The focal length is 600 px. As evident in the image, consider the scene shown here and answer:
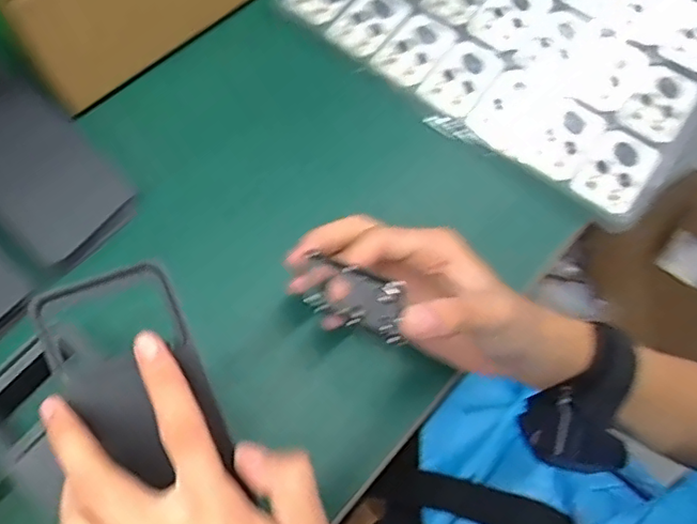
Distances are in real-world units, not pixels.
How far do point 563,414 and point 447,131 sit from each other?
0.707 feet

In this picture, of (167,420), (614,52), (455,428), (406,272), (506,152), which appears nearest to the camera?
(167,420)

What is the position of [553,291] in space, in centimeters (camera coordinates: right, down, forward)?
(34.1, 4.7, 105.7)

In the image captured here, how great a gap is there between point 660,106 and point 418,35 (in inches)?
7.61

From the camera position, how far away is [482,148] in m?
0.453

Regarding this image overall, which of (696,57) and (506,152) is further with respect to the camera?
(696,57)

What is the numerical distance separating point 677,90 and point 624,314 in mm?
626

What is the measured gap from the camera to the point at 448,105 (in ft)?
1.514

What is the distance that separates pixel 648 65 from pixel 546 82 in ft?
0.294

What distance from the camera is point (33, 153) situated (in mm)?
386

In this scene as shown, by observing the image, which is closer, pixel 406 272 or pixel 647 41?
pixel 406 272

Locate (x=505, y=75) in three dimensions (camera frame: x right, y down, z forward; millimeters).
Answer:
(120, -146, 474)

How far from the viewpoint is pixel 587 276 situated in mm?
1071

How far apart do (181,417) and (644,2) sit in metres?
0.490

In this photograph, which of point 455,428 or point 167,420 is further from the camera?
point 455,428

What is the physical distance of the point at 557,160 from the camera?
45.7cm

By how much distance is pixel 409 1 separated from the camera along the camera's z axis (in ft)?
1.584

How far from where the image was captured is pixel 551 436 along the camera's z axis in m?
0.358

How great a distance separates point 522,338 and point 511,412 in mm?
242

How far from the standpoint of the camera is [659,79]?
1.613 ft

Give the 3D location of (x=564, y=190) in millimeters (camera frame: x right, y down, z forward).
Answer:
(154, -52, 449)

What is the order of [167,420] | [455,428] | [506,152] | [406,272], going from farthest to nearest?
[455,428], [506,152], [406,272], [167,420]

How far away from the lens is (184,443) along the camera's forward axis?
0.791 feet
